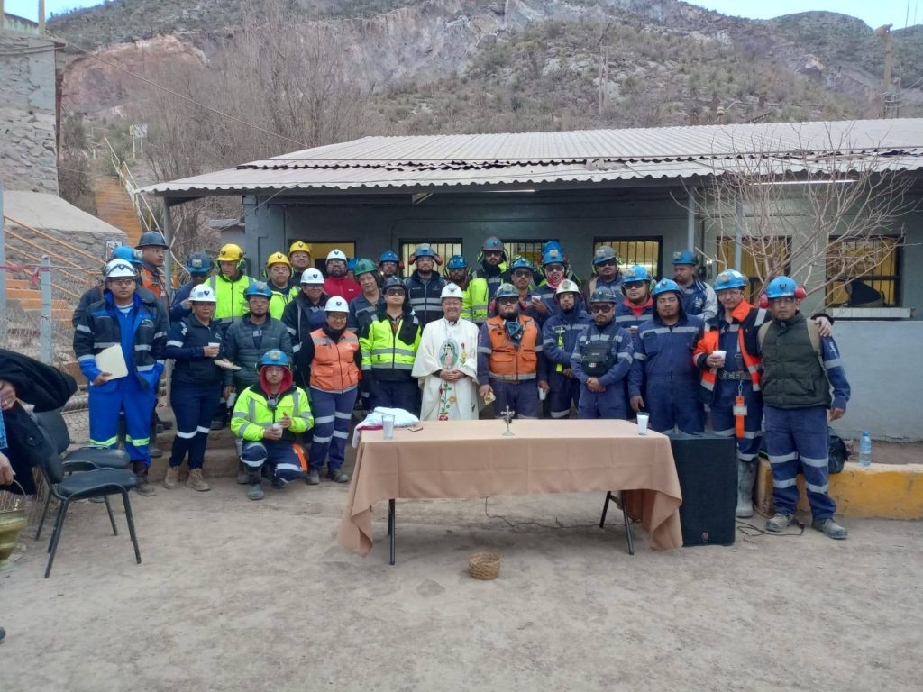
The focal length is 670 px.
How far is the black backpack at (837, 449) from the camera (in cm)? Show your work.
Edges: (834, 432), (832, 474)
Real span ≈ 36.0 cm
Span in the image = √((834 - 832)² + (474 - 432)²) = 42 px
Distance = focal length × real span / span in the image = 670 × 36.0 / 42 = 574.3 cm
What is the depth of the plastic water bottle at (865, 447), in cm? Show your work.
Edges: (865, 431), (864, 466)
Real span ≈ 31.2 cm
Span in the image = √((865 - 864)² + (466 - 431)²) = 35 px
Distance = focal length × real span / span in the image = 670 × 31.2 / 35 = 597.3 cm
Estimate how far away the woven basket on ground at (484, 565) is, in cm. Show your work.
Edges: (467, 565), (501, 565)
Real span ≈ 22.4 cm
Span in the image = 501 - 467 = 34 px
Distance = focal length × real span / span in the image = 670 × 22.4 / 34 = 441.4 cm
